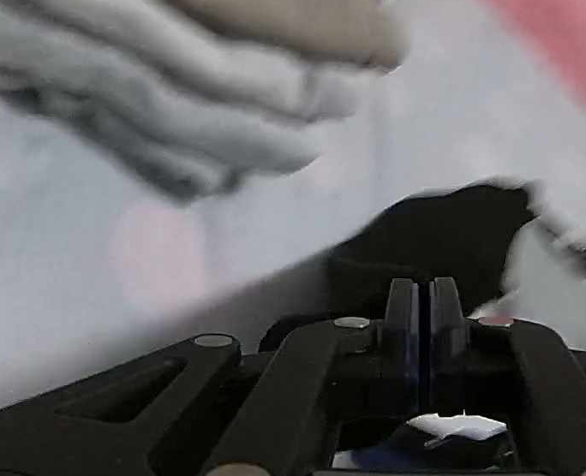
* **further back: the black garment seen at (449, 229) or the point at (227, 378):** black garment seen at (449, 229)
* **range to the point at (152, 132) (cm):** 27.9
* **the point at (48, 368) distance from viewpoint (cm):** 23.6
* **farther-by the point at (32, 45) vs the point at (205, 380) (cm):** 15.0
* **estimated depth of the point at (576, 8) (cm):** 113.1
